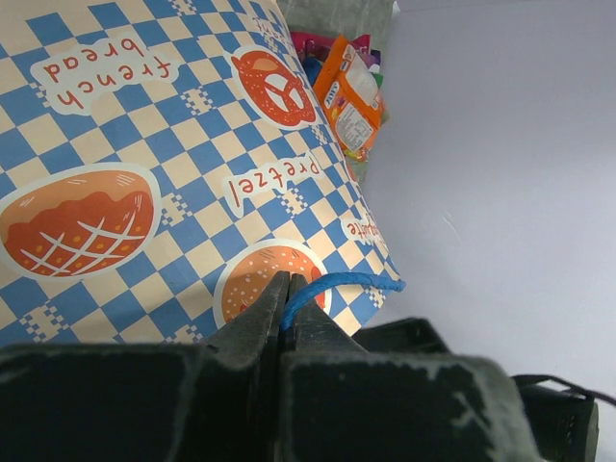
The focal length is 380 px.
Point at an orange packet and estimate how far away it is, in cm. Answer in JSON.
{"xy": [347, 91], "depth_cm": 55.0}
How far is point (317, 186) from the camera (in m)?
0.205
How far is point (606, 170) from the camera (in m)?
0.690
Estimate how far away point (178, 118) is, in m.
0.179
